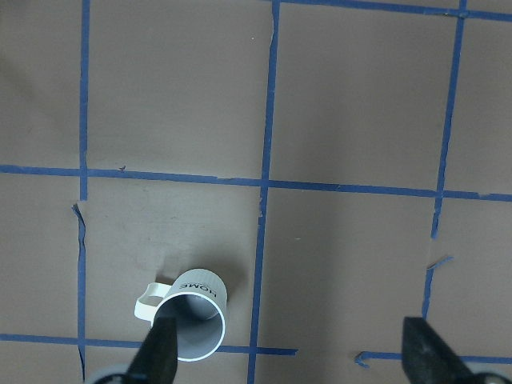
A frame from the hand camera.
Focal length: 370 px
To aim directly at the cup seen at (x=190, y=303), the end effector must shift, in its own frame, down.
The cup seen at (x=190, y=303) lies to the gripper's left.
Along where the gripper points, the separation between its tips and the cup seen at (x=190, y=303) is 340 millimeters.
